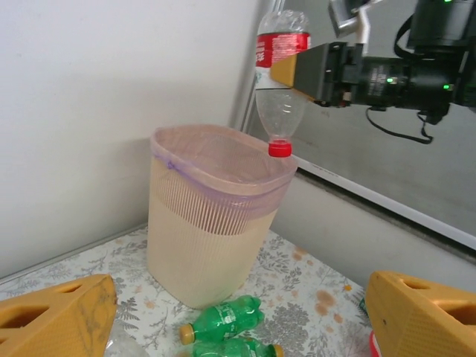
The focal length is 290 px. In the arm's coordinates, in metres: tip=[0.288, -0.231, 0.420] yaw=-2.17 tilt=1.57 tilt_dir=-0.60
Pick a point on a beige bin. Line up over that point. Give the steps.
Beige bin: pixel (219, 187)
Where the gripper would land: below the image
Error right in the image ≈ -0.002 m
Error up in the image ≈ 0.319 m
Image right, in the arm's axes = (cos(yaw), sin(yaw)) = (cos(-2.17), sin(-2.17)) = (-0.564, -0.826)
Image up, in the arm's axes = (-sin(yaw), cos(yaw)) = (0.826, -0.564)
Move = error right × image right + error up × image up = -0.002 × (-0.564, -0.826) + 0.319 × (0.826, -0.564) = (0.265, -0.178) m
Goal = tip + move = (0.288, -0.231) + (0.265, -0.178) = (0.553, -0.409) m
Distance to move = √(0.265² + (-0.178)²) = 0.319 m
Lined up to begin with (within 0.02 m)? 0.319 ≥ 0.02, so no
